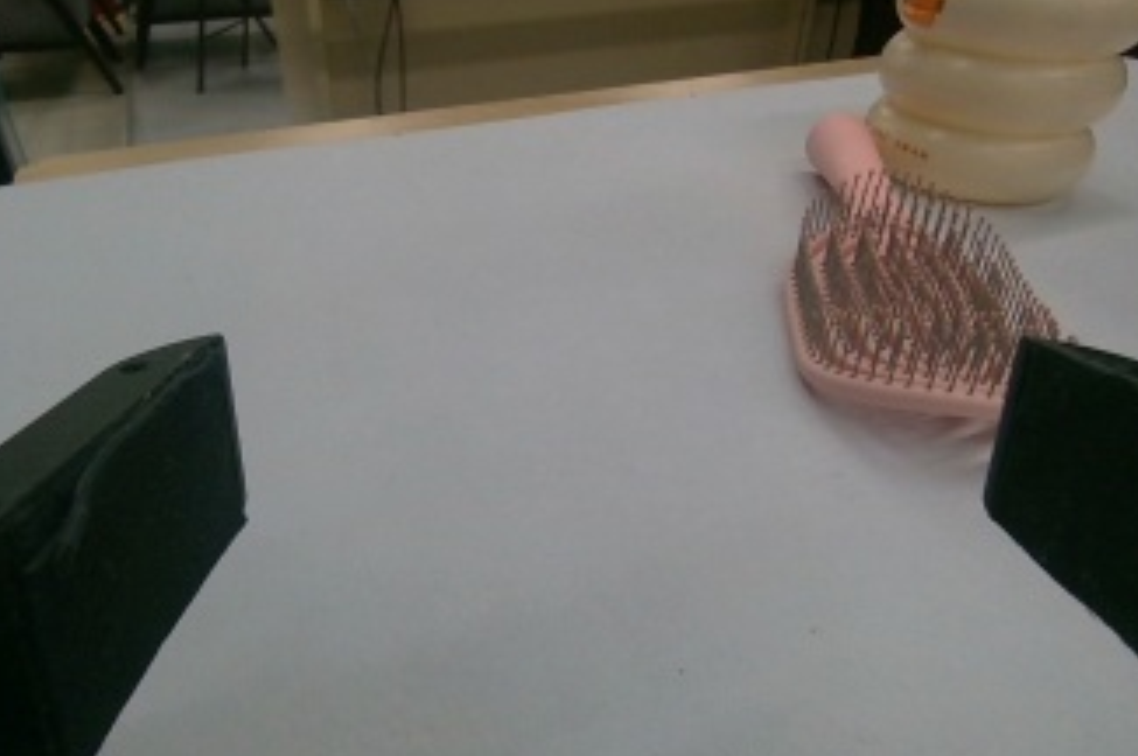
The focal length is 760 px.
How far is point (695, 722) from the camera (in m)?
0.146
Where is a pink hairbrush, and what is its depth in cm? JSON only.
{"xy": [912, 302], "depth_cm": 25.9}
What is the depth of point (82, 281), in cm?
28.1
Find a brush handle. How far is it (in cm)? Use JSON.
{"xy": [838, 145], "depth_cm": 35.6}
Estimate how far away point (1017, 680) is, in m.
0.155
